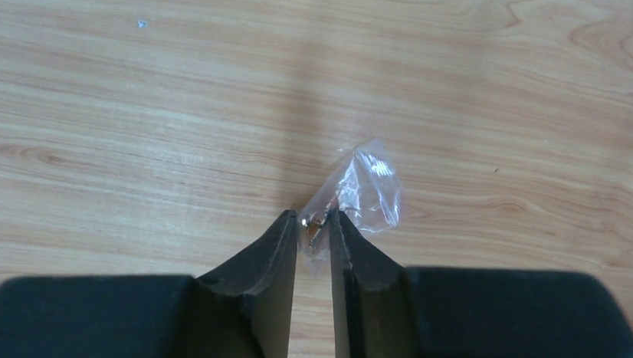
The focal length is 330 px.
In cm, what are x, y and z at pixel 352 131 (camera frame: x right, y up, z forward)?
(1.6, 2.1, 14.3)

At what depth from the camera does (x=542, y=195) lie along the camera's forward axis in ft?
0.54

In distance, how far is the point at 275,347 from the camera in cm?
7.5

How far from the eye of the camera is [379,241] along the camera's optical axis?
161 millimetres

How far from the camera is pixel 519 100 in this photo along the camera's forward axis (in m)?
0.15

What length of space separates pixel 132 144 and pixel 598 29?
0.671 feet

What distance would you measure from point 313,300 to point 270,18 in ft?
0.43

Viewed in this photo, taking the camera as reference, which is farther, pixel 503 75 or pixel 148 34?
pixel 503 75

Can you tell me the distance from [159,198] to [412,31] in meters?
0.13

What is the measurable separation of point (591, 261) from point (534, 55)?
0.12 meters

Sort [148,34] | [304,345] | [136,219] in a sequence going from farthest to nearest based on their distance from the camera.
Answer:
[304,345], [136,219], [148,34]

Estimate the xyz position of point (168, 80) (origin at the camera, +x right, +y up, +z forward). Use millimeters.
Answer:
(-58, 39, 128)

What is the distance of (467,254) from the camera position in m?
0.17

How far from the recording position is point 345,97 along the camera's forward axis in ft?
0.45

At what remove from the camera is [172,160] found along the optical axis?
0.14 metres

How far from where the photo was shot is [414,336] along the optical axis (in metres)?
0.03

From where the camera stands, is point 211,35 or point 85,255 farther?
point 85,255

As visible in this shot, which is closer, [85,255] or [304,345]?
[85,255]

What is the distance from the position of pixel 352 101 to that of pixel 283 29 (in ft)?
0.13

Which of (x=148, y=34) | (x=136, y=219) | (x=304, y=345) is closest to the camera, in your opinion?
(x=148, y=34)

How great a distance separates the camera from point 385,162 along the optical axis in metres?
0.15

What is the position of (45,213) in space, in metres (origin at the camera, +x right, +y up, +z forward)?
(-0.116, -0.015, 0.138)

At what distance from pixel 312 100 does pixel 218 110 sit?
0.127 feet
